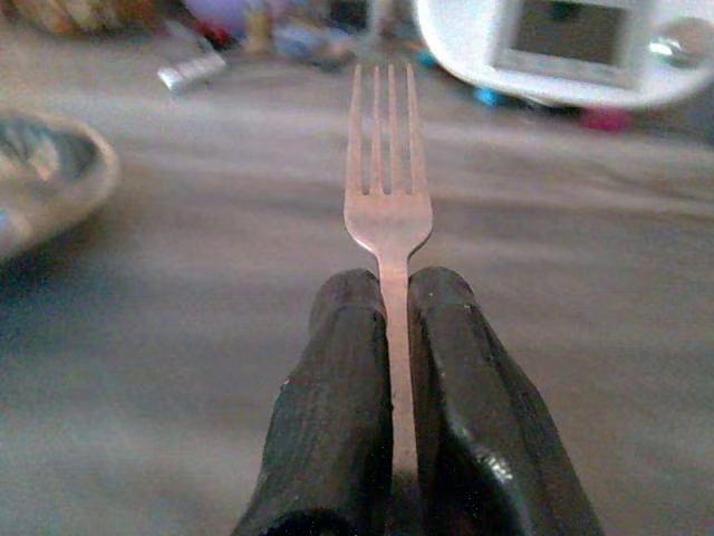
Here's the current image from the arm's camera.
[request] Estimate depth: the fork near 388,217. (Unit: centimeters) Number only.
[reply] 12.8
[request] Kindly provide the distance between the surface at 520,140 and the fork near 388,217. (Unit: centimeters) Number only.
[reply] 27.8
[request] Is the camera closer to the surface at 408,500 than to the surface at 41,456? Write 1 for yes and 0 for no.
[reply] 1
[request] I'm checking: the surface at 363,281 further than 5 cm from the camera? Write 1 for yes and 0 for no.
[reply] 1
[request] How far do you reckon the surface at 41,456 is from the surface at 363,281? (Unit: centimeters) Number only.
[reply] 9.6
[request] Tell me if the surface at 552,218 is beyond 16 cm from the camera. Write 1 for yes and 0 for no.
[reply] 1
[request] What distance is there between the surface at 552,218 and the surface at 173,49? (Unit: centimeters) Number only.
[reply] 43.1
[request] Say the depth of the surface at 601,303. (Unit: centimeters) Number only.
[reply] 19.1
